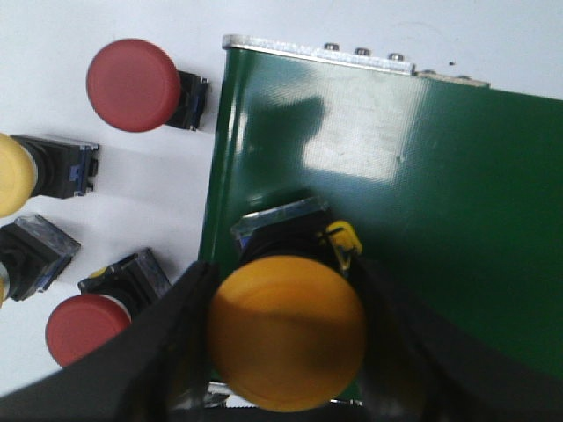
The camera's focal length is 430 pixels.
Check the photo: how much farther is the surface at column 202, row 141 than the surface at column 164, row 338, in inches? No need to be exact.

Around 7 inches, I think.

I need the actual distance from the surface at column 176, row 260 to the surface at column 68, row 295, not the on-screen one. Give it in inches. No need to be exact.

Close to 3 inches.

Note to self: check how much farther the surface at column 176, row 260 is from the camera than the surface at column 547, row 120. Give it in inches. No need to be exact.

Depth difference is 3 inches.

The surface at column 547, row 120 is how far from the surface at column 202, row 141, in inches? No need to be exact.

Close to 7 inches.

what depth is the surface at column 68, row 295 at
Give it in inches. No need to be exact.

Looks like 10 inches.

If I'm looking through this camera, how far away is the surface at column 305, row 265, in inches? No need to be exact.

It's 4 inches away.

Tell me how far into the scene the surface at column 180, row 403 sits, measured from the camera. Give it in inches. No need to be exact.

Depth: 3 inches.

